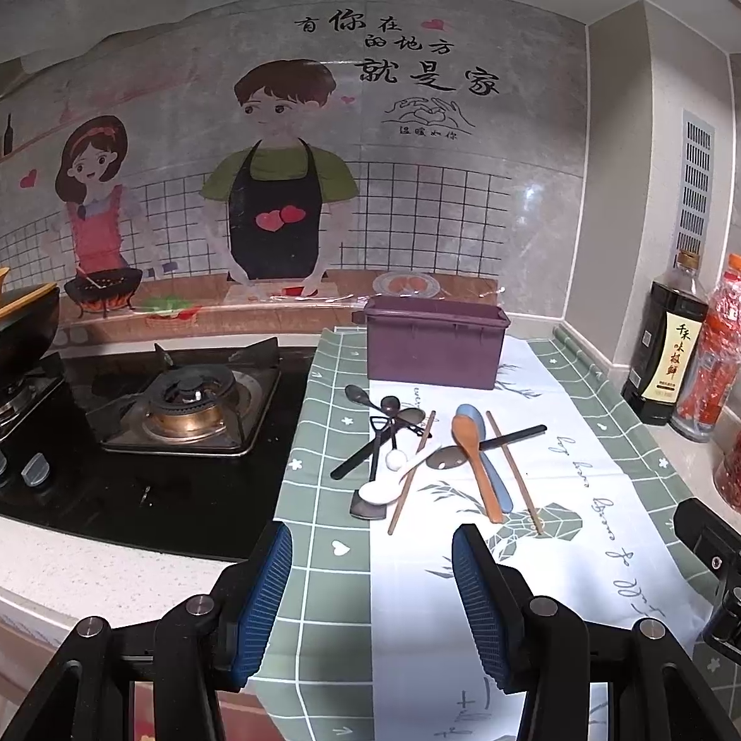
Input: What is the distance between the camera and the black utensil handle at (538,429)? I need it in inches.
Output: Somewhere near 17.6 inches.
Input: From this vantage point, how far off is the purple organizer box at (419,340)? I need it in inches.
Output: 20.0 inches from the camera.
